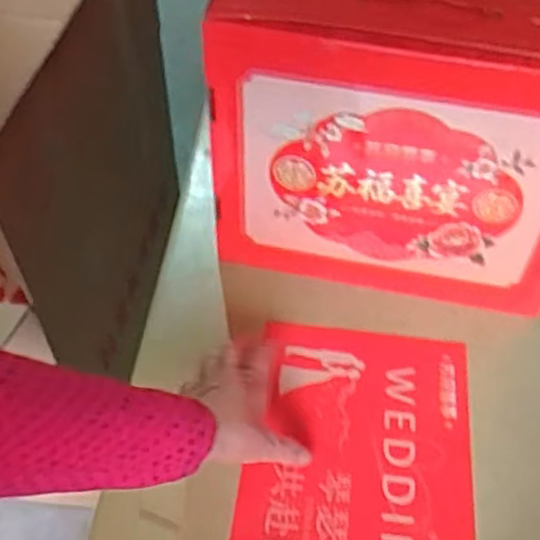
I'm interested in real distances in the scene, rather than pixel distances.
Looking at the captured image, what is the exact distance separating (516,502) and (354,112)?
35.4 centimetres

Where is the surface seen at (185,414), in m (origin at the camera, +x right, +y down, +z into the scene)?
(-0.057, 0.098, 0.480)

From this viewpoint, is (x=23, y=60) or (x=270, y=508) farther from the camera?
(x=23, y=60)

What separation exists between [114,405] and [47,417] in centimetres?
4.7

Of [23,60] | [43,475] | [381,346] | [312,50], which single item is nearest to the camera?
[43,475]

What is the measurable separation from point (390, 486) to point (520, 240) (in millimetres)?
247

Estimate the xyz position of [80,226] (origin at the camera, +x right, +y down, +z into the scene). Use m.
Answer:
(-0.266, -0.060, 1.021)

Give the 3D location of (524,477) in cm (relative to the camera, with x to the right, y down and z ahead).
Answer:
(22.1, 18.0, 60.5)

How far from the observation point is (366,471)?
0.60 m

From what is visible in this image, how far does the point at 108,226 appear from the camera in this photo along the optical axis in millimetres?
1080

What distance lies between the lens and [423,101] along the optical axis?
1.829 ft

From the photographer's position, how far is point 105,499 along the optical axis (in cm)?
57.8

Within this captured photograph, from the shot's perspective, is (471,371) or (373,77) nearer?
(373,77)

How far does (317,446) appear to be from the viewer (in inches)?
24.28

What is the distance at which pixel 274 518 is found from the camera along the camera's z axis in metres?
0.57

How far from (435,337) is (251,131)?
27.0 centimetres

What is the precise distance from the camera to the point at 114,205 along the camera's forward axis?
1086 millimetres

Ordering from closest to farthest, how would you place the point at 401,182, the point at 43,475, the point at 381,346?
the point at 43,475 < the point at 401,182 < the point at 381,346

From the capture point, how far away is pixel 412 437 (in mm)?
624

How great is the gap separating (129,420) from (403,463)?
0.28 metres

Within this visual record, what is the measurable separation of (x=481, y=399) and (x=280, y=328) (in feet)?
0.66

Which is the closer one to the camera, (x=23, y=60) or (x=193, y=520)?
(x=193, y=520)

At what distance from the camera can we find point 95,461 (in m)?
0.42
